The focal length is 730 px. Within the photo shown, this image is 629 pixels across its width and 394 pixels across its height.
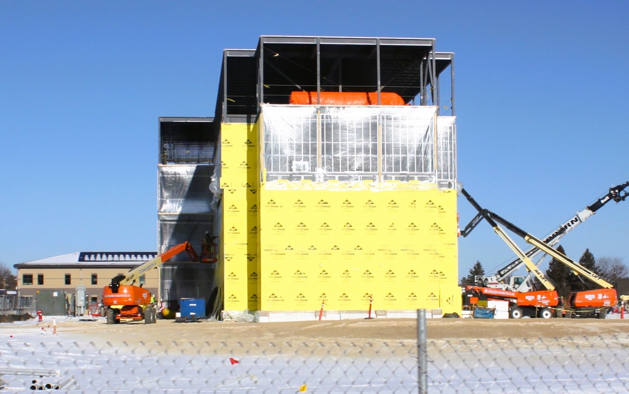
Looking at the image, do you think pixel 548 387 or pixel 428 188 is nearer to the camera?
pixel 548 387

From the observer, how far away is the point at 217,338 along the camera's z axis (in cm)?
2288

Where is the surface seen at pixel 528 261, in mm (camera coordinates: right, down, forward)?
(15653, 4712, 53188)

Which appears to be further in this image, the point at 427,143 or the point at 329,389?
the point at 427,143

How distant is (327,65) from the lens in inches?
1754

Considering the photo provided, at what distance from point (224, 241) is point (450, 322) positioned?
16.2 metres

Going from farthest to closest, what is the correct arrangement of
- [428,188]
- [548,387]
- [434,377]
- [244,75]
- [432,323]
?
[244,75]
[428,188]
[432,323]
[434,377]
[548,387]

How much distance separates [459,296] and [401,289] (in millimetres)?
3542

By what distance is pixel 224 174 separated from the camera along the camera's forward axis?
4041 centimetres

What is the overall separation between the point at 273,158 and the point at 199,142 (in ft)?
91.5

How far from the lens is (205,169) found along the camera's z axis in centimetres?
5628

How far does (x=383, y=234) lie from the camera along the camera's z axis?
1463 inches

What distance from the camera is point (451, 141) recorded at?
130ft

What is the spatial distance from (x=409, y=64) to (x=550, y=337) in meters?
24.1

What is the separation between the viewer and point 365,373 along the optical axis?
10.5 metres

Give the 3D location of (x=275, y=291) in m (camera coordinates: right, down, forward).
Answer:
(-1.95, 4.77, 36.69)

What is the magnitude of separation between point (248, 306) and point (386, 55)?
1617 centimetres

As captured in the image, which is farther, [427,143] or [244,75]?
[244,75]

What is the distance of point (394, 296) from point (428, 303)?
6.25 ft

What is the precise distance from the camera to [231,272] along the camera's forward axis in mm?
39844

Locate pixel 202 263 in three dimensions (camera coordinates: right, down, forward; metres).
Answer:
(-8.13, 4.83, 53.00)

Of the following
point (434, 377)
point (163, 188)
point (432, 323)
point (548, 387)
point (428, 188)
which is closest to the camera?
point (548, 387)

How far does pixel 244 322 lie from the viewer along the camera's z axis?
3700 cm
